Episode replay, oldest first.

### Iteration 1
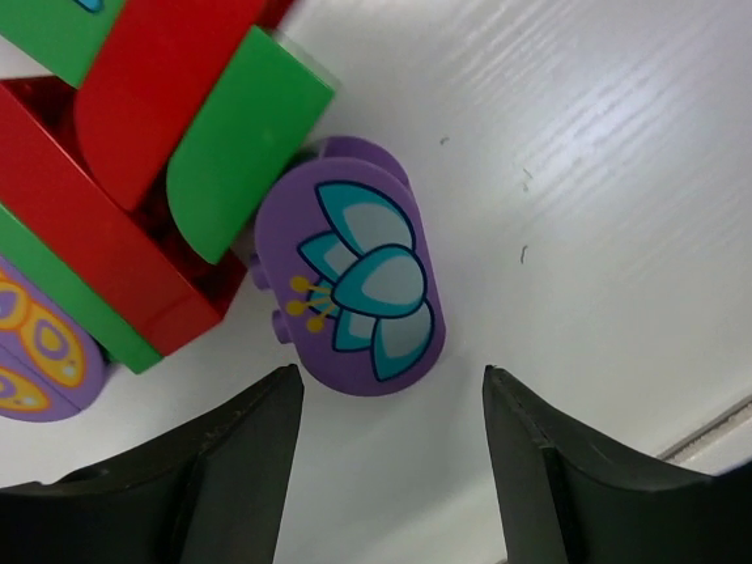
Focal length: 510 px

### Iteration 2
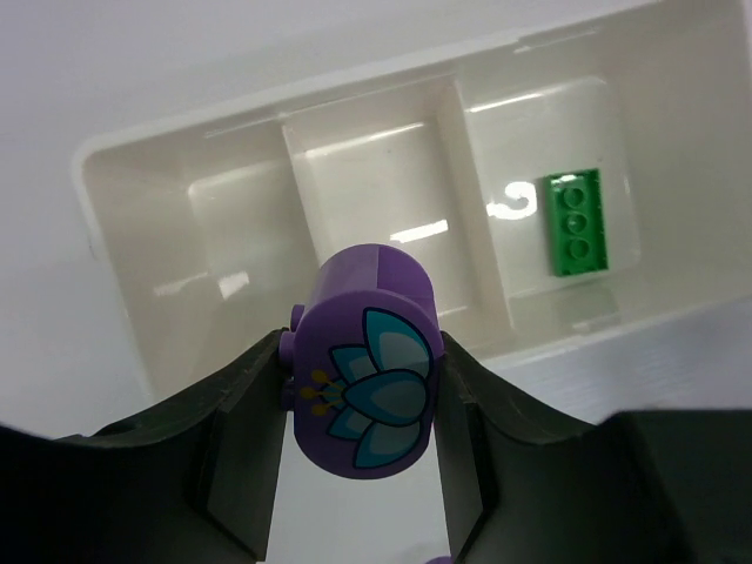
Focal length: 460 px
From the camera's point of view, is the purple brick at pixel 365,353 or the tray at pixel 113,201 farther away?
It's the tray.
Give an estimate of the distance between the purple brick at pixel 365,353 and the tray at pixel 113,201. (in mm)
Around 164 mm, point to point.
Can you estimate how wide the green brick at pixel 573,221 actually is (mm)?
34 mm or so.
